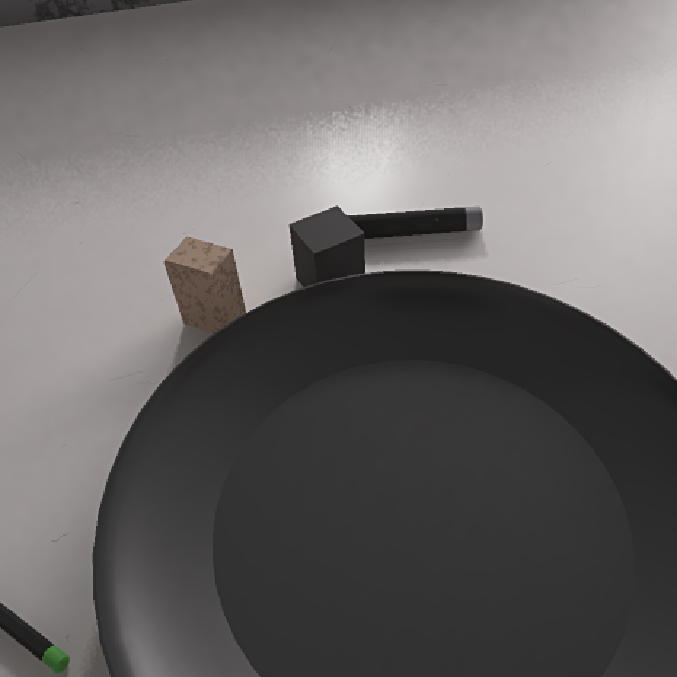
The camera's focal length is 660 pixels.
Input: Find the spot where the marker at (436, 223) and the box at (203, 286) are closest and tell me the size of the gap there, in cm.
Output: 7.4
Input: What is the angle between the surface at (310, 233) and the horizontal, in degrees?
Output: 1
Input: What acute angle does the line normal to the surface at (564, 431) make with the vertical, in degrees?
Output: 0
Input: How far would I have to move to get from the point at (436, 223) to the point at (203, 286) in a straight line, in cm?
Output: 16.3
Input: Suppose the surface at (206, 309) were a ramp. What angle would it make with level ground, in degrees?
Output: 90
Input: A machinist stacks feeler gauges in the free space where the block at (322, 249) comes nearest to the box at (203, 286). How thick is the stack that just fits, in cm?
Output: 4.0
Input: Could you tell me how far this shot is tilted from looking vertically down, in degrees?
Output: 42
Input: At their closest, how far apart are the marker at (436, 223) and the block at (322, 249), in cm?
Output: 1.4
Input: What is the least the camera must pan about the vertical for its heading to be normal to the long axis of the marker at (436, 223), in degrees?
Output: 3
